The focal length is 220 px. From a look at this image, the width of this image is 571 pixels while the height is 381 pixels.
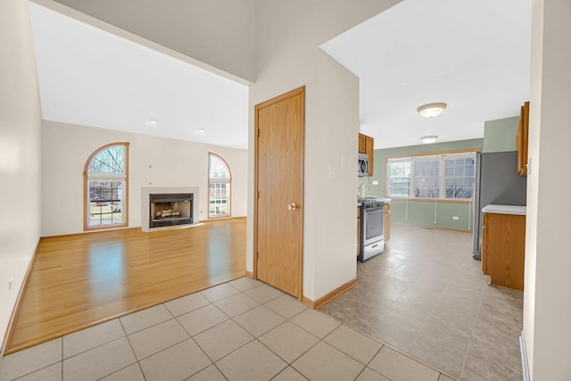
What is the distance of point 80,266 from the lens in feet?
10.6

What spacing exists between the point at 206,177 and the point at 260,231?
210 inches

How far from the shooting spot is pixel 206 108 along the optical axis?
4309 mm

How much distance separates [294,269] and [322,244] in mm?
406

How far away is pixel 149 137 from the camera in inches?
246

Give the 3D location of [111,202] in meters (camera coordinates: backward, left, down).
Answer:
(-5.89, 4.59, 0.33)

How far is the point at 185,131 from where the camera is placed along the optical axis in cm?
591

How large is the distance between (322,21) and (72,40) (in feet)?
8.48

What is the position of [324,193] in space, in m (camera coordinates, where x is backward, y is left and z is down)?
(-2.22, -0.39, 0.03)

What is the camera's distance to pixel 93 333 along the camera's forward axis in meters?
1.75

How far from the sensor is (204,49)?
2277 millimetres

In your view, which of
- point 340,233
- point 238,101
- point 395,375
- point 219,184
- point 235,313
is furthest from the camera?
point 219,184

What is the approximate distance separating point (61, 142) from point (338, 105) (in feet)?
20.5

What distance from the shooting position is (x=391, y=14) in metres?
1.76

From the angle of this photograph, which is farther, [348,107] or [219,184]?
[219,184]

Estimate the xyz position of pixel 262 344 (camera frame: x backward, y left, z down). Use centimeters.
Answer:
(-164, 17, 114)

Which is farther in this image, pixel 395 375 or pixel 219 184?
pixel 219 184

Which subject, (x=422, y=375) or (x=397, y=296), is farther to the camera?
(x=397, y=296)

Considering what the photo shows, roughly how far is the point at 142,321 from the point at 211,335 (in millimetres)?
662

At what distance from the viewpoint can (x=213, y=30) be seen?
2.36 meters

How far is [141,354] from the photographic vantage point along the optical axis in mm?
1527

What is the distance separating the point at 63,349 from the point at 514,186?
5.48 meters

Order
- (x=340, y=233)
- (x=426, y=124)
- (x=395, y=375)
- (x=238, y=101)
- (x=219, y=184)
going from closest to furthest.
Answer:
(x=395, y=375) → (x=340, y=233) → (x=238, y=101) → (x=426, y=124) → (x=219, y=184)
